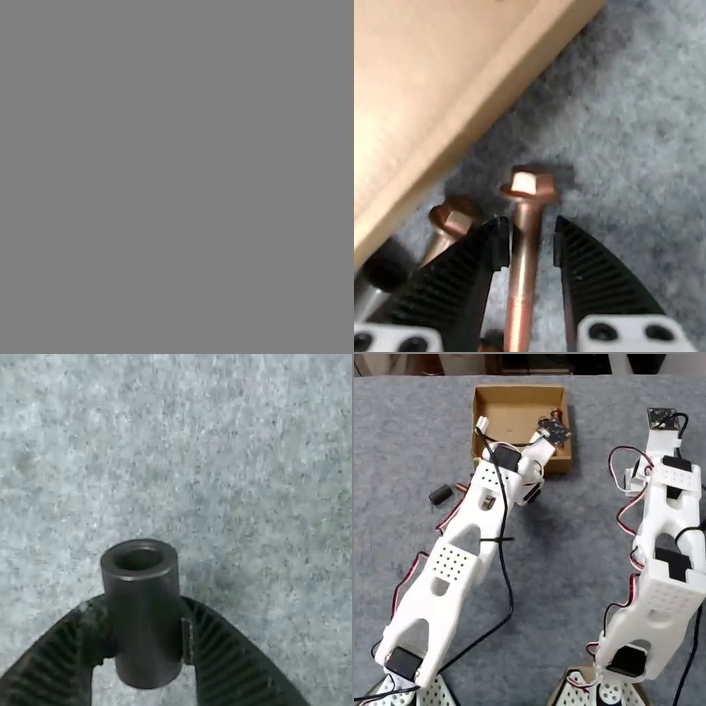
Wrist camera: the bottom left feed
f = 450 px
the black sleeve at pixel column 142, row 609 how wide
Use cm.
1.9
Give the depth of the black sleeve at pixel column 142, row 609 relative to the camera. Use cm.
11.0
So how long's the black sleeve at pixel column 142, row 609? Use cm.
4.1
